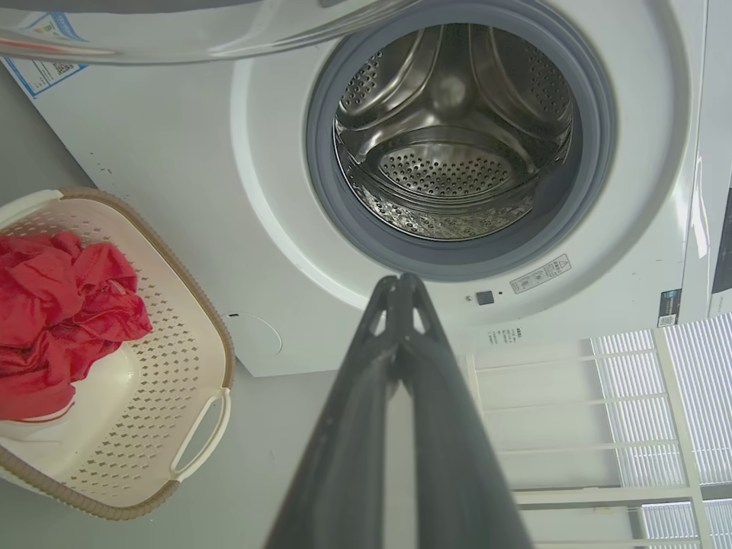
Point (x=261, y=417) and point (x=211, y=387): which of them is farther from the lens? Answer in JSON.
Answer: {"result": "point (x=261, y=417)"}
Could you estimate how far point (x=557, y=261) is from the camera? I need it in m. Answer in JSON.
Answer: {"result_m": 0.463}
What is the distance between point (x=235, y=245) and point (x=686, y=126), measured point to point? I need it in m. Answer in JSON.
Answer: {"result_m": 0.549}
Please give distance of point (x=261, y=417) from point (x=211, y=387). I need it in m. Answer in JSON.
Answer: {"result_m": 0.306}
